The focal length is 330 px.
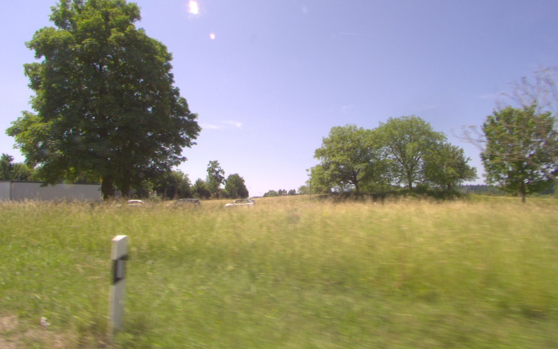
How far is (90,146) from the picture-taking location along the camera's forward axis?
718 inches

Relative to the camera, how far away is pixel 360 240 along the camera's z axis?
646cm

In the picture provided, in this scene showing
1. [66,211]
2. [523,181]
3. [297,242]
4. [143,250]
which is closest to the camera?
[297,242]

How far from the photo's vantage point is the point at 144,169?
980 inches

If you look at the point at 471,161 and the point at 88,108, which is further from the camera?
the point at 471,161

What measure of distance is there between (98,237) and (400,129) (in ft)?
172

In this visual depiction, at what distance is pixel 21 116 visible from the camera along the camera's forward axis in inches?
786

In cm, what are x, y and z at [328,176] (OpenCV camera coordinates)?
(798, 39, 5321)

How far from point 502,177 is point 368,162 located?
1074 inches

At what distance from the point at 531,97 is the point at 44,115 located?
2372cm

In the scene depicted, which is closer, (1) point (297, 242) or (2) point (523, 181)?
(1) point (297, 242)

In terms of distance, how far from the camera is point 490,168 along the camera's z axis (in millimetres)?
26155

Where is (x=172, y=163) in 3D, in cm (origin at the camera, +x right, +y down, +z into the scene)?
(-923, -88, 2930)

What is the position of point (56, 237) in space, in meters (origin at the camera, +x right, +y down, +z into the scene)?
(-6.07, 1.66, 9.12)

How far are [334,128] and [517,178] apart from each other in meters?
35.9

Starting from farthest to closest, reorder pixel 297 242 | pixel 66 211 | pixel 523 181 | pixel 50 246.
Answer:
pixel 523 181 > pixel 66 211 > pixel 50 246 > pixel 297 242

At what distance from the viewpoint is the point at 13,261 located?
7428 mm

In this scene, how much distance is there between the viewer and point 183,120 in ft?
91.0

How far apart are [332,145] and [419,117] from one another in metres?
16.3

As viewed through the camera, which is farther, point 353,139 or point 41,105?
point 353,139

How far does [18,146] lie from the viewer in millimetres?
18457

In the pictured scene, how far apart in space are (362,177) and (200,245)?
150 feet

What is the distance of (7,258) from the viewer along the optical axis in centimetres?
791
